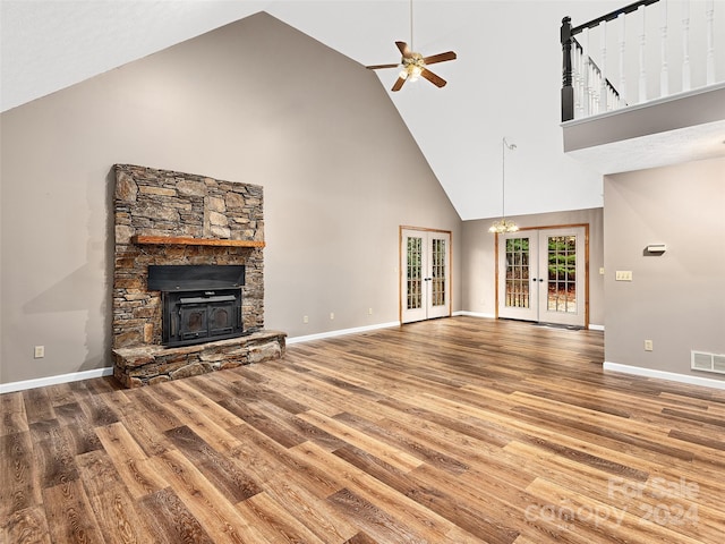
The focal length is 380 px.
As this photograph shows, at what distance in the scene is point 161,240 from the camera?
4547 millimetres

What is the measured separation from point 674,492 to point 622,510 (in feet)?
1.41

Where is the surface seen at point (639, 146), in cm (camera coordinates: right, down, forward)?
(265, -120, 366)

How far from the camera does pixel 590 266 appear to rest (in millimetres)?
7887

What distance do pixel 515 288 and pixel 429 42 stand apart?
18.4ft

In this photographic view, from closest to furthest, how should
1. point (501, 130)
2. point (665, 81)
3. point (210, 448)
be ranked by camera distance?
point (210, 448) < point (665, 81) < point (501, 130)

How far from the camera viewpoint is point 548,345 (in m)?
6.16

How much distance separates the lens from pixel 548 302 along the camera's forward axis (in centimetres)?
849

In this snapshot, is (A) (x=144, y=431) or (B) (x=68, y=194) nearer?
(A) (x=144, y=431)

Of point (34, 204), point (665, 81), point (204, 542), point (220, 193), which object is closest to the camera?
point (204, 542)

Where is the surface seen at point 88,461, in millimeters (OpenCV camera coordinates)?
(-1791, 1243, 2510)

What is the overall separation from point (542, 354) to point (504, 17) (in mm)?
4885

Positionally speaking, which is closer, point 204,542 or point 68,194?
point 204,542

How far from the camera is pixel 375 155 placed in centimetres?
759

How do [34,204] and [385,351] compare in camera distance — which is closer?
[34,204]

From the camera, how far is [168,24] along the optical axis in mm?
2092

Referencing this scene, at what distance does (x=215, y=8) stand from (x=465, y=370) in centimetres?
424

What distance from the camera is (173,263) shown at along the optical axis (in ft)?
15.9

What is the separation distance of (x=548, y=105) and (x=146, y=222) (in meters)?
6.19

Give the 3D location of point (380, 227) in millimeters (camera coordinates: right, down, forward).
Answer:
(353, -901, 7715)

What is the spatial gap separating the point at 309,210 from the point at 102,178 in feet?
9.61

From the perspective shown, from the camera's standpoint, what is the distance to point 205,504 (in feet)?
6.75

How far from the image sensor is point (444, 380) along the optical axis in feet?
14.0
